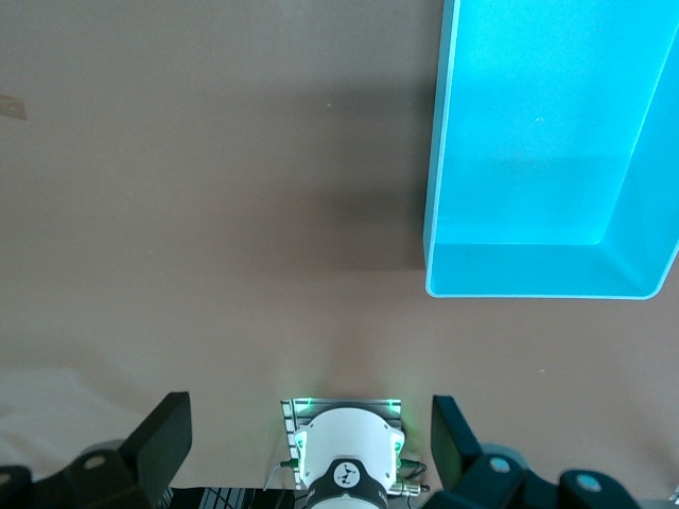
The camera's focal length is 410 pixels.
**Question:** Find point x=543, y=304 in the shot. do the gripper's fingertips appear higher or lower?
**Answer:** lower

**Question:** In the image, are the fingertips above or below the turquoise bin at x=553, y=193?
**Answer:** below

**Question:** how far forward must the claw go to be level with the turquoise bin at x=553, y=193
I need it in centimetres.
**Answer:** 32

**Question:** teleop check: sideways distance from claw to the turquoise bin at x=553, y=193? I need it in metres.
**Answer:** 0.26 right

